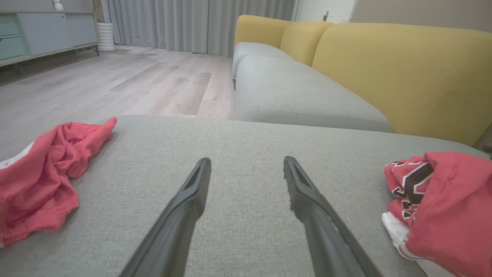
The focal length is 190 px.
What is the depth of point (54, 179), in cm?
20.4
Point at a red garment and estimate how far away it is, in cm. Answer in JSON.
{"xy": [439, 183], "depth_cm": 16.6}
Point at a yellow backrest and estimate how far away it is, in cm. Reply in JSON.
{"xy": [416, 68], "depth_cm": 66.9}
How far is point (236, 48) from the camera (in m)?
2.262
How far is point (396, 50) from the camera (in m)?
0.761
